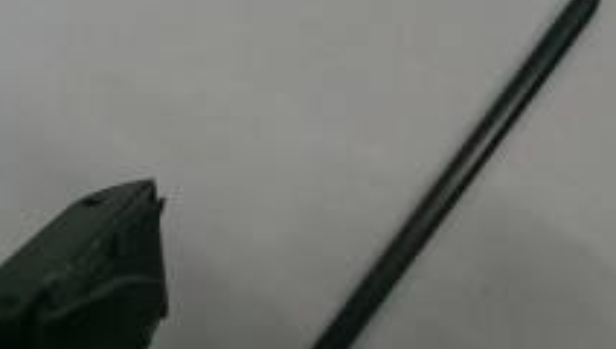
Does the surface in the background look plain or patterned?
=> Mostly plain
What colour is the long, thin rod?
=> The rod is dark, close to black.
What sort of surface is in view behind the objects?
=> A flat, pale grey surface
What's the range from the camera to the spot at 466,193? I need it in cm. Number only.
=> 12.9
What's the z-distance of the spot at 353,178 from the camera? I need it in cm. Number only.
=> 13.0
